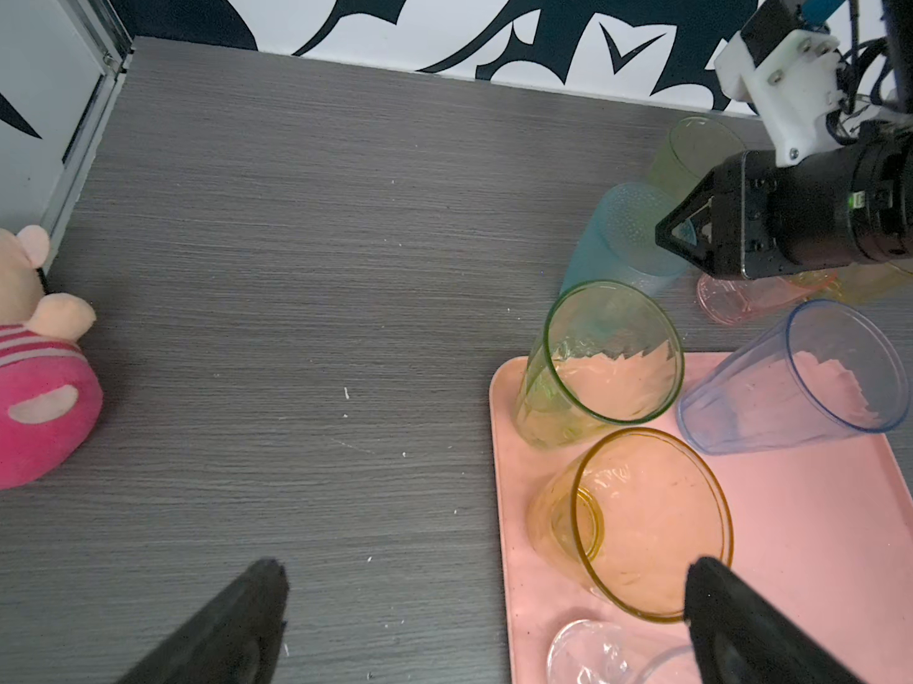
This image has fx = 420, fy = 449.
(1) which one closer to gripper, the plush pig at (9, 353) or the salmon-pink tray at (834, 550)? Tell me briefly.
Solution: The plush pig is nearest.
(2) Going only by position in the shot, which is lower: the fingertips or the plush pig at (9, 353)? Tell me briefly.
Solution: In the shot, the fingertips appear lower than the plush pig at (9, 353).
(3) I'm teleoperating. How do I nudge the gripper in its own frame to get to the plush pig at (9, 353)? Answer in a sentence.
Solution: Shift 11.1 inches to the left, 1.1 inches down and 6.5 inches forward.
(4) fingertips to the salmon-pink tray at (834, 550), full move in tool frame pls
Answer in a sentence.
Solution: Move the gripper 12.1 inches to the right, 8.6 inches down and 7.1 inches forward.
